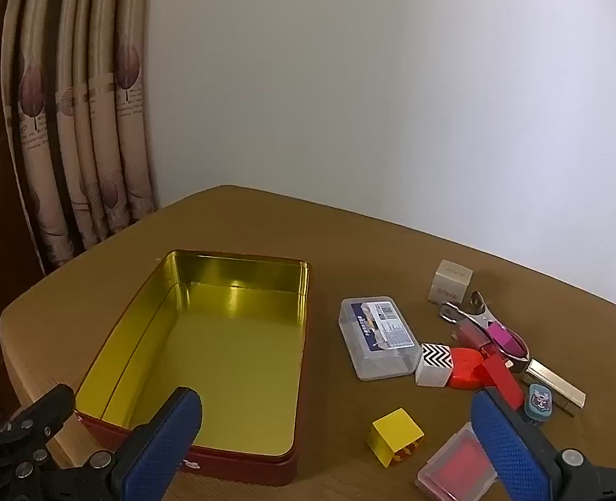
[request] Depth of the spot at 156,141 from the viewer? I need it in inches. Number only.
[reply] 32.3
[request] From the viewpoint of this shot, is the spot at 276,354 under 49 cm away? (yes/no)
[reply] Yes
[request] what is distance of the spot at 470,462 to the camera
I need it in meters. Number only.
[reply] 0.174
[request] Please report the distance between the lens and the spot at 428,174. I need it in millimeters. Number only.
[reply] 518
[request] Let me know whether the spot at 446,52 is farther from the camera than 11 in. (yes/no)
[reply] Yes
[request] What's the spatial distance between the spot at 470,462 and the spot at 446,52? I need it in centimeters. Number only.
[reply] 54.7
